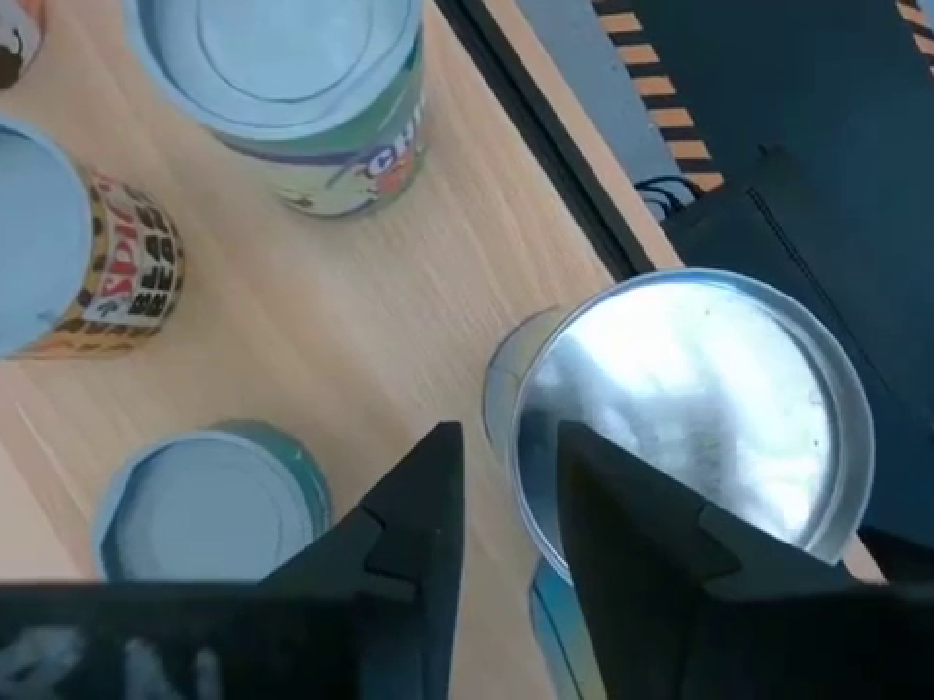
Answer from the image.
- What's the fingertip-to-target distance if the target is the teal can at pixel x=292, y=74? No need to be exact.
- About 94 millimeters
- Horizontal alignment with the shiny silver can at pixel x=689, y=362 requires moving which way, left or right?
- Right
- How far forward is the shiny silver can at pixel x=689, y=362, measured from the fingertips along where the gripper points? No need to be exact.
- About 15 millimeters
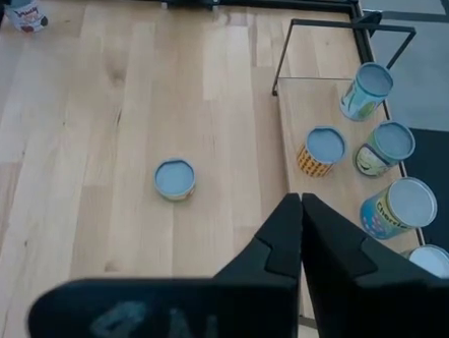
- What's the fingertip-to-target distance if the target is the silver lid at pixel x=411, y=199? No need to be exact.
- About 379 millimeters
